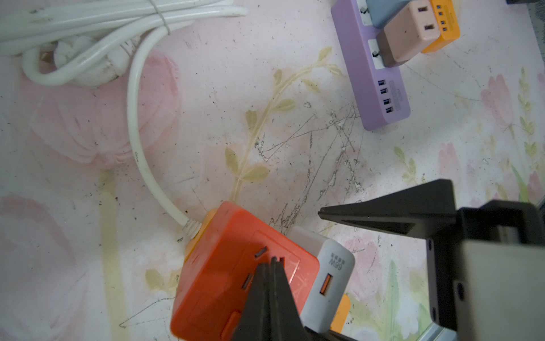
**Question:** Compute the norm of the vector from point x=73, y=247 to point x=398, y=260.
(A) 6.1 in (B) 2.8 in (C) 13.4 in
**Answer:** C

**Question:** Between point x=155, y=112 and point x=113, y=259, what's the distance?
(A) 4.6 in (B) 2.0 in (C) 1.3 in (D) 3.0 in
**Answer:** A

**Question:** Please give distance of point x=256, y=53 from point x=180, y=190.
(A) 6.0 in (B) 12.5 in
**Answer:** A

